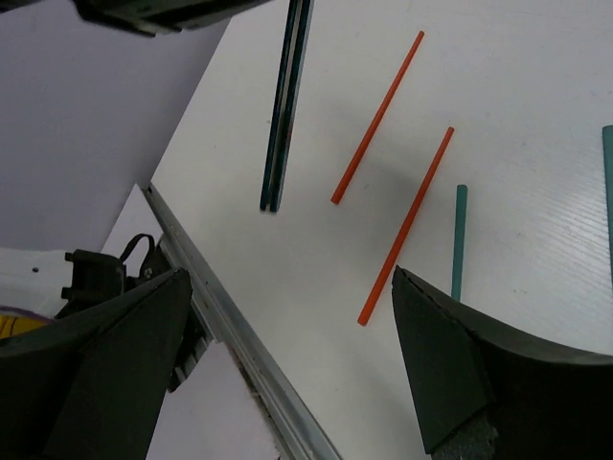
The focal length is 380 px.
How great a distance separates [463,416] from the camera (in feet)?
0.278

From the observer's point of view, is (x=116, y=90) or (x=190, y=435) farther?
(x=116, y=90)

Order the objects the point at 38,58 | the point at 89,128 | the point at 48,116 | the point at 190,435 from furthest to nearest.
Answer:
1. the point at 89,128
2. the point at 48,116
3. the point at 38,58
4. the point at 190,435

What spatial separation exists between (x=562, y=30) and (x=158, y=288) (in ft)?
1.100

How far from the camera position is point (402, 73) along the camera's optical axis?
0.368 m

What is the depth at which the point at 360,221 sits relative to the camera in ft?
1.188

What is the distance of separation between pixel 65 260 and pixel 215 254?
0.575ft

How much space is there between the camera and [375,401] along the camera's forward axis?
310mm

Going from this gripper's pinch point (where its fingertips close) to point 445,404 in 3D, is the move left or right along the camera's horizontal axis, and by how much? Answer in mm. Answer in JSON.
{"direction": "right", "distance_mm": 42}

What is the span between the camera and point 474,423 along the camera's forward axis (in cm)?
7.9

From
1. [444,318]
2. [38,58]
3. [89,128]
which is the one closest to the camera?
[444,318]

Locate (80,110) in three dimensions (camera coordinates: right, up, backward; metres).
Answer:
(-0.385, 0.213, -0.632)

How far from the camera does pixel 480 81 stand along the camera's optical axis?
0.313m

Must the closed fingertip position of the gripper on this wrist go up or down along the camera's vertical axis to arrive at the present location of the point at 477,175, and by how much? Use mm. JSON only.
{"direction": "up", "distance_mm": 64}

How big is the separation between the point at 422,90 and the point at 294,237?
0.644 ft

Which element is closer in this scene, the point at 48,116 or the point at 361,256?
the point at 361,256

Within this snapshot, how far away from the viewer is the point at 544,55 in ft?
0.929

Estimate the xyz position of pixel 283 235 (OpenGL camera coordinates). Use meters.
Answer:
(-0.027, 0.001, -0.431)

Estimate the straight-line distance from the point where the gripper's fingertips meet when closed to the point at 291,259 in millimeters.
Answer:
263

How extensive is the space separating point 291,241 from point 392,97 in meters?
0.183

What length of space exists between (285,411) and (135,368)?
0.302 metres

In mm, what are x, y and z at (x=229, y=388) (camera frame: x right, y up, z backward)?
(-88, -174, -426)

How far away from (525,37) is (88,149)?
68.0 cm

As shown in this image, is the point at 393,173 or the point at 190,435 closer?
the point at 393,173

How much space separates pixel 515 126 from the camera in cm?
28.6

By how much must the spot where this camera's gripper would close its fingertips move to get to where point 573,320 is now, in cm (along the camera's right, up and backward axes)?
(17.5, -3.7, -8.5)

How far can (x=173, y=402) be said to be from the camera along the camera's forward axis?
49.2cm
